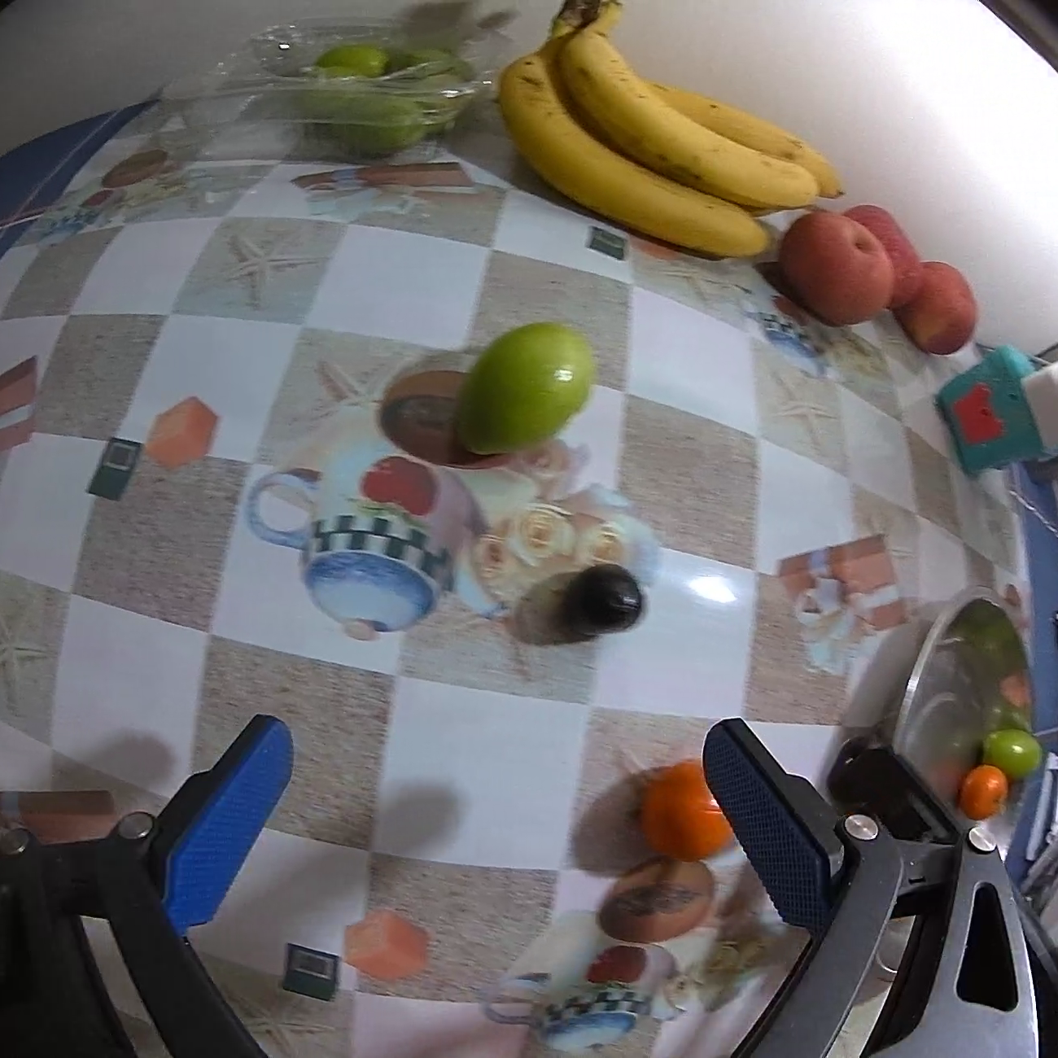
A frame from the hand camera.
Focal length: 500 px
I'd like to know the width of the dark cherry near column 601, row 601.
2.6 centimeters.

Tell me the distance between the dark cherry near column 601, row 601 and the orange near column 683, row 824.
7.9 centimeters.

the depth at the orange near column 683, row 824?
13.8 centimeters.

